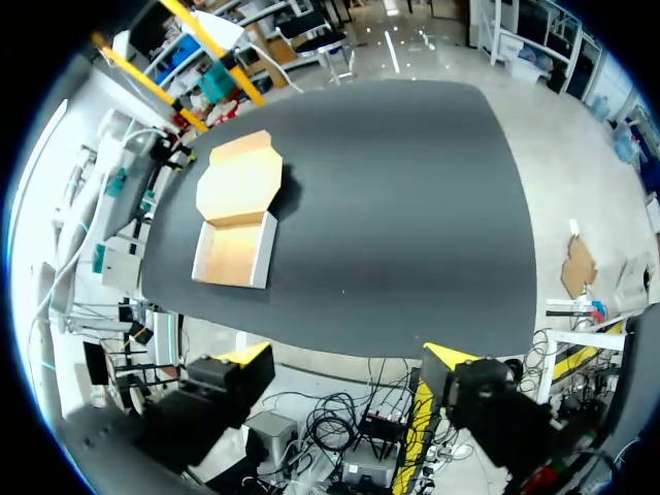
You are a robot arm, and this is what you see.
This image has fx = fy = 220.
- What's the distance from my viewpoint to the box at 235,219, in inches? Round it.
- 16 in
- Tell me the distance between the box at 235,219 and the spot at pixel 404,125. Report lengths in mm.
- 428 mm
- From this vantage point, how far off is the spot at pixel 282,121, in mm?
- 503 mm
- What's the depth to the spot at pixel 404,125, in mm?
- 397 mm
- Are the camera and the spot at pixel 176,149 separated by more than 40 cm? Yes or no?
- Yes
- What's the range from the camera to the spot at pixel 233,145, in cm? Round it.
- 39 cm
